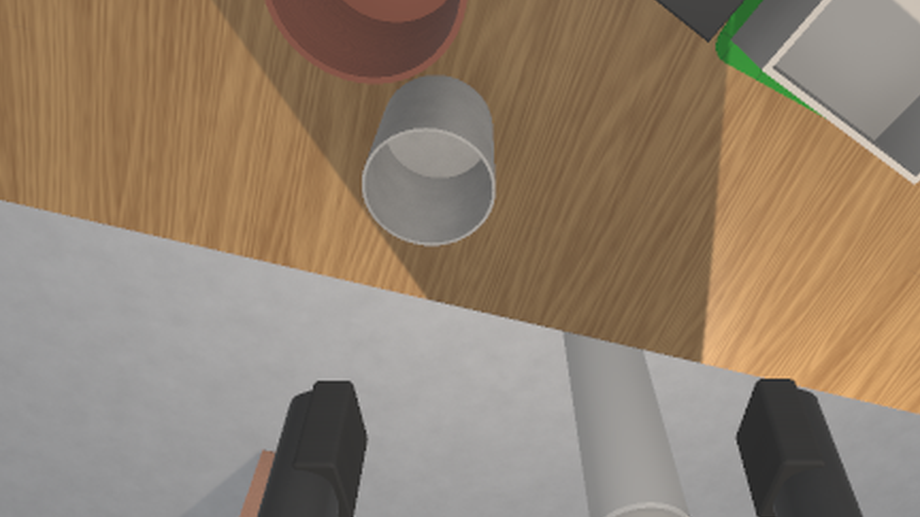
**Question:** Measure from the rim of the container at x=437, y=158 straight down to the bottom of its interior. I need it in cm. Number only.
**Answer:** 7

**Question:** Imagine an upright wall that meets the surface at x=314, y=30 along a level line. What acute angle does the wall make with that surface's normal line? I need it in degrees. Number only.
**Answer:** 90

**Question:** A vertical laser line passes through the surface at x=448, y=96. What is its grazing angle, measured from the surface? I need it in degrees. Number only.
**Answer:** 1

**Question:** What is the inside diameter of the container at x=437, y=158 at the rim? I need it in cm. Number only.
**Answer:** 6

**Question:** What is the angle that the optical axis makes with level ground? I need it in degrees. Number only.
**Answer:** 56

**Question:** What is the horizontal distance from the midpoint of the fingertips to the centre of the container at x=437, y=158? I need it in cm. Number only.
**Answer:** 8

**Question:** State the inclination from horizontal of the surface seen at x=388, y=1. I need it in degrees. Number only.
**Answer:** 0

